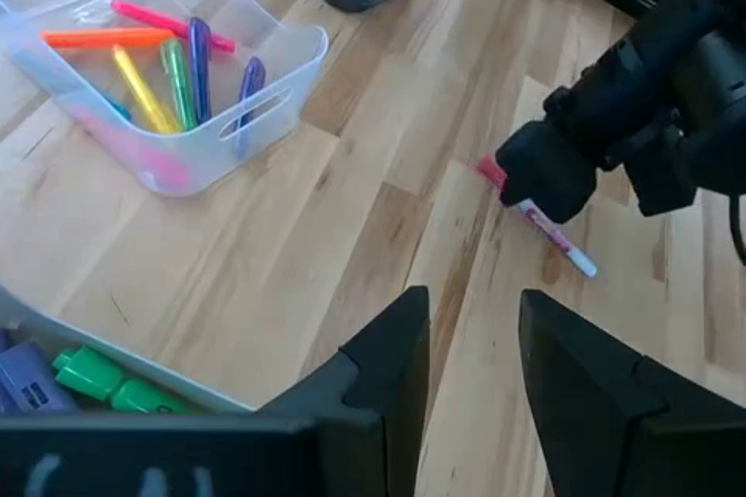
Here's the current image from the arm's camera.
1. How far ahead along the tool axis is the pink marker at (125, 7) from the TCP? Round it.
~0.30 m
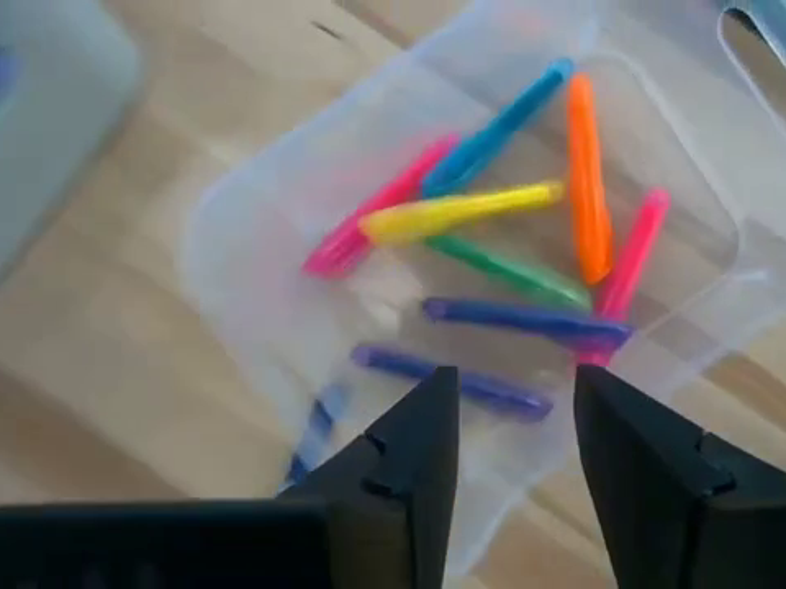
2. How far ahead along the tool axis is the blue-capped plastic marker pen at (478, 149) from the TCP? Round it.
~0.13 m
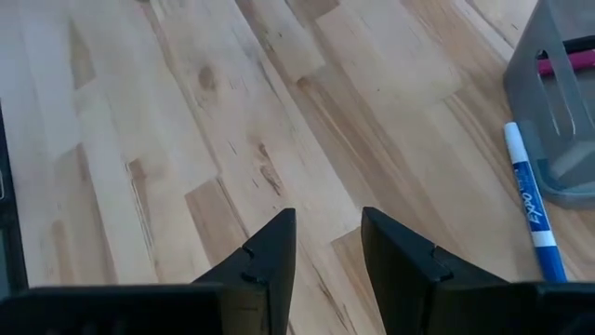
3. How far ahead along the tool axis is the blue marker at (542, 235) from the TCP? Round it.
~0.07 m
